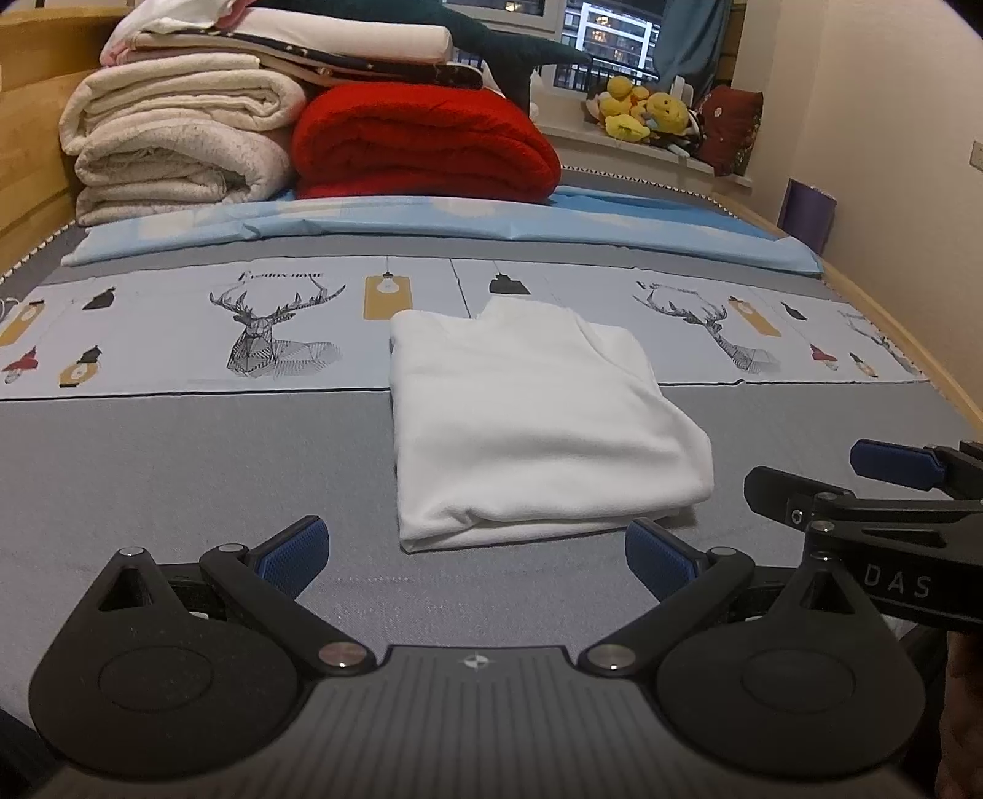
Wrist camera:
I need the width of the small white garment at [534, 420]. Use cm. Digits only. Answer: 22.3
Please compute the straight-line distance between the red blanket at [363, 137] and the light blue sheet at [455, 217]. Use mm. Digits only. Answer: 264
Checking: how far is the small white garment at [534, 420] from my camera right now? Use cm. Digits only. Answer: 34.5
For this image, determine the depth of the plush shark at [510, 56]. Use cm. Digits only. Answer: 84.9
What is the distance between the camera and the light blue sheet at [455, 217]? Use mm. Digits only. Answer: 780
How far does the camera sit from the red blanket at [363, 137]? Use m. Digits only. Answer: 0.762
